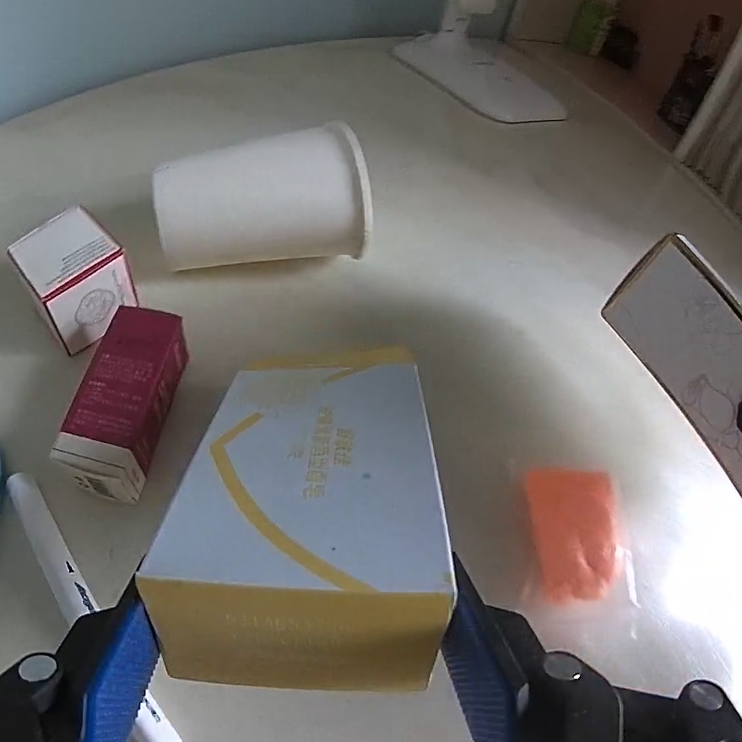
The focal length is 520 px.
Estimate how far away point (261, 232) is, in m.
0.201
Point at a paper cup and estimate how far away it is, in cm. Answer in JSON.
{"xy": [287, 196], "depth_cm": 19.2}
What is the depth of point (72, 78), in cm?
31.0
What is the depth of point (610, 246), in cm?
28.2
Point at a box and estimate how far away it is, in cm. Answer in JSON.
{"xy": [300, 562], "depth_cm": 9.1}
